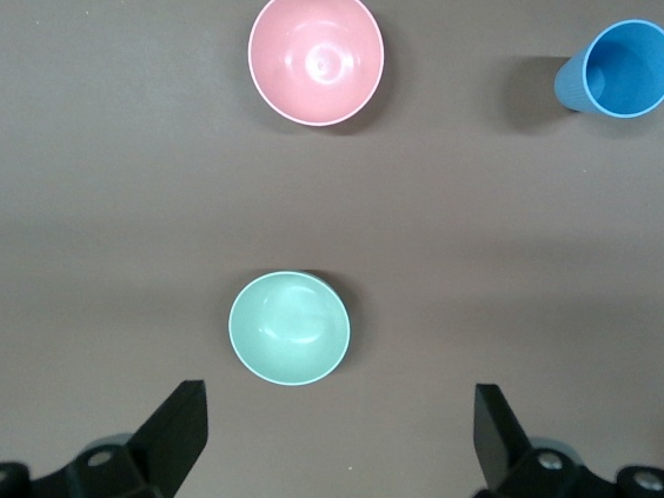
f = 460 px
- Is the green bowl at (290, 329) over 100 mm wide? (Y/N)
- Y
- Getting the blue cup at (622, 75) to the pink bowl at (316, 40) means moving it which way on screen, right or left?
- Left
- In the frame, is the blue cup to the right or to the left of the green bowl at (290, 329)?
- Right
- Toward the green bowl at (290, 329) in the image: is the blue cup moved up or down?
- Down
